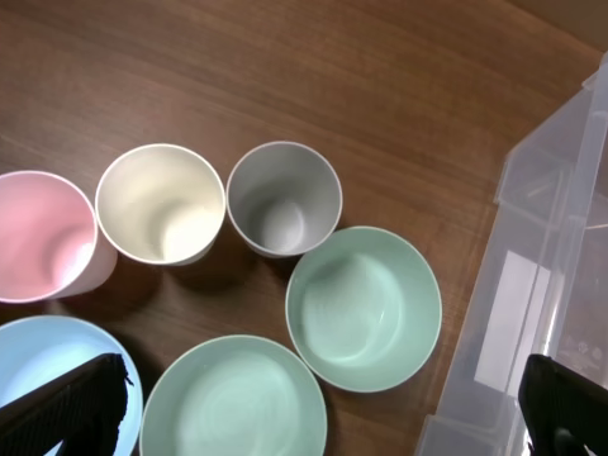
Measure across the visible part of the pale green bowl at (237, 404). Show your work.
Actual size: about 11.3 cm
Edge pixels: (151, 395), (322, 395)
Size in the image = 322 - 151 = 171 px
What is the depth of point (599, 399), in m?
0.070
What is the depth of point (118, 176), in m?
0.258
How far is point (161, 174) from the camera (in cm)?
28.8
